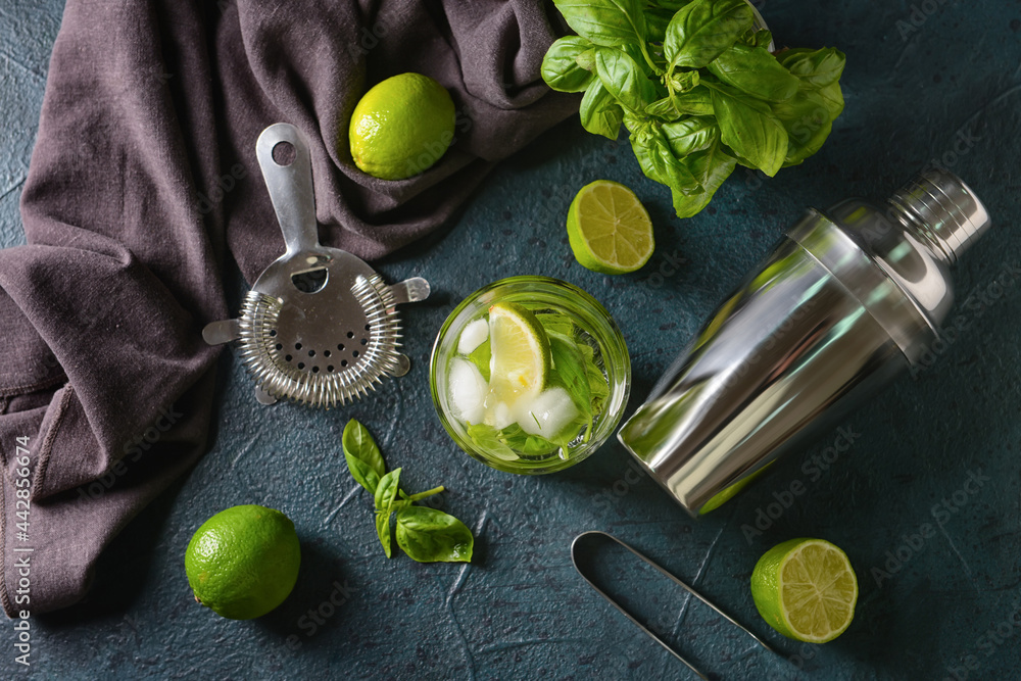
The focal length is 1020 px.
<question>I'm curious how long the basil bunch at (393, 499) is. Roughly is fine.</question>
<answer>8cm</answer>
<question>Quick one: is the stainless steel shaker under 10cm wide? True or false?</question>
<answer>true</answer>
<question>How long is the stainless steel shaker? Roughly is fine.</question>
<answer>19cm</answer>
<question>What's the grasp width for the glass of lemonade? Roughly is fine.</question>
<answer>9cm</answer>
